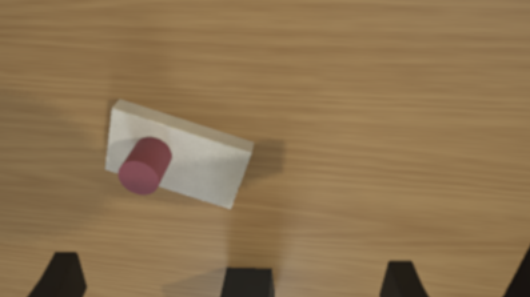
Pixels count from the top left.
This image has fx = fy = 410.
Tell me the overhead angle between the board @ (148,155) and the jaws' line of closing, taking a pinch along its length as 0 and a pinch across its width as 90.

16°

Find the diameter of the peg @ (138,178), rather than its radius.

0.8 in

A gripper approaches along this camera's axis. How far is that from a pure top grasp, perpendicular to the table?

33°

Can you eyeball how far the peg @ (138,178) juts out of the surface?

0.9 in

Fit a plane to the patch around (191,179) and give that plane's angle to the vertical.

90°

